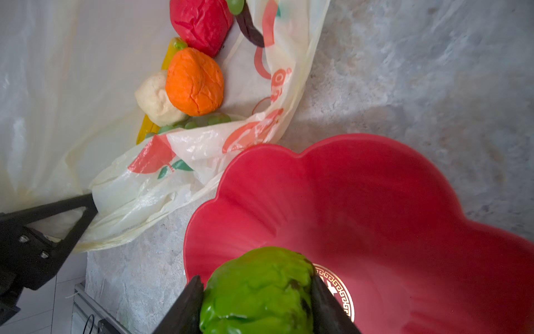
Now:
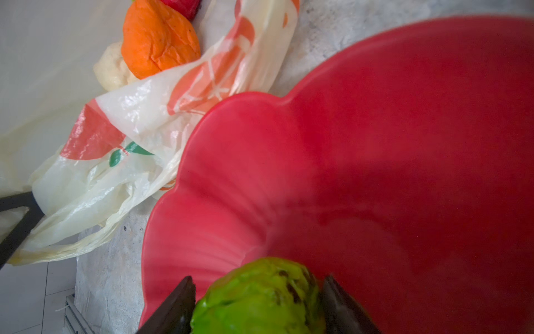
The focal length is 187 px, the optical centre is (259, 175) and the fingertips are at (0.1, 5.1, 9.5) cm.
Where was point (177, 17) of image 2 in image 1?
[209, 62]
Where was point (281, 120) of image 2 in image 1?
[295, 166]
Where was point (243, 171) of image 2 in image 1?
[266, 192]
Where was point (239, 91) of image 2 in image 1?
[269, 141]
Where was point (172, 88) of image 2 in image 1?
[227, 137]
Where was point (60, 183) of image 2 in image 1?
[119, 190]
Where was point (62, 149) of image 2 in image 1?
[129, 164]
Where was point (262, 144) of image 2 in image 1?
[280, 175]
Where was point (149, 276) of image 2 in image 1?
[190, 261]
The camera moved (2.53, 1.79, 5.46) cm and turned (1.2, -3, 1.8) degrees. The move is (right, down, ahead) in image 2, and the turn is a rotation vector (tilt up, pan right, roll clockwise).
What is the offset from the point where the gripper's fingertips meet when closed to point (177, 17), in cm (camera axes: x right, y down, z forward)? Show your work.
In image 1: (209, 62)
Lens distortion: small
Without the rotation = (209, 62) rotated by (-1.2, 3, -1.8) degrees = (217, 70)
Parallax in y = 70 - 17 = 53 px
Pixels from centre = 70 - 175 = -105 px
Depth = (focal length * move down - pixels from centre * move ahead) / parallax = (187 * 1.79 - (-105) * 5.46) / 53 = (334.73 - (-573.3)) / 53 = 908.03 / 53 = 17.1 cm
Right of the camera ~ -7.5 cm
Down from the camera ~ -13.5 cm
Offset = (right, down, depth) - fingertips = (-7.5, -13.5, 17.1) - (0.1, 5.1, 9.5) = (-7.6, -18.6, 7.6) cm
Is that point where the fingertips would close? no
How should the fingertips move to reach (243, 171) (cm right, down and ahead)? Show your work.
In image 1: (266, 192)
Lens distortion: small
Without the rotation = (266, 192) rotated by (-1.2, 3, -1.8) degrees = (276, 196)
Parallax in x = 276 - 243 = 33 px
Pixels from centre = 276 - 259 = 17 px
Depth = (focal length * move right - pixels from centre * move ahead) / parallax = (187 * 2.53 - 17 * 5.46) / 33 = (473.11 - 92.82) / 33 = 380.29 / 33 = 11.5 cm
Right of the camera = (x - centre x) * depth / focal length = (243 - 259) * 11.5 / 187 = -1.0 cm
Down from the camera = (y - centre y) * depth / focal length = (171 - 175) * 11.5 / 187 = -0.2 cm
Offset = (right, down, depth) - fingertips = (-1.0, -0.2, 11.5) - (0.1, 5.1, 9.5) = (-1.1, -5.3, 2.0) cm
Is that point where the fingertips would close? no
